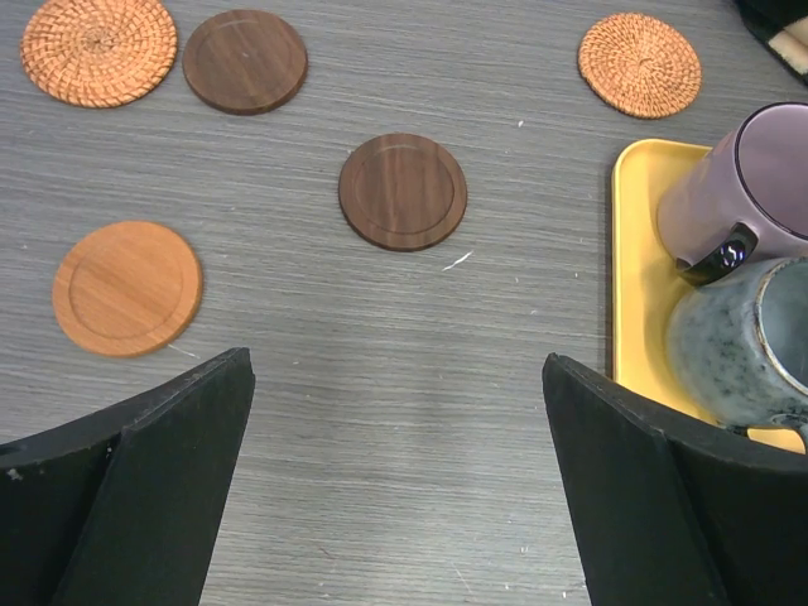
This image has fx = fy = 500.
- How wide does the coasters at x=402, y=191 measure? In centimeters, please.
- 8.9 cm
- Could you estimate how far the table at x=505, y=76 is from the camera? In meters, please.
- 0.383 m
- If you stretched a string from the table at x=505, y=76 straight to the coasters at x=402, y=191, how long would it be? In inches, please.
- 5.3 in
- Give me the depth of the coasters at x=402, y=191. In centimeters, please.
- 34.3 cm
